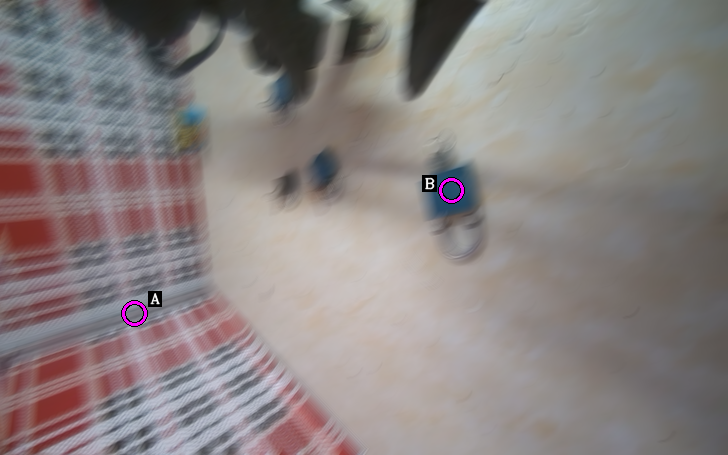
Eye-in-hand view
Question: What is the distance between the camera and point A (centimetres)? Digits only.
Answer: 73.9

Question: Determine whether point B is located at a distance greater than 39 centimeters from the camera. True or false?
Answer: false

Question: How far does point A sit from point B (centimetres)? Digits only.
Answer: 92.6

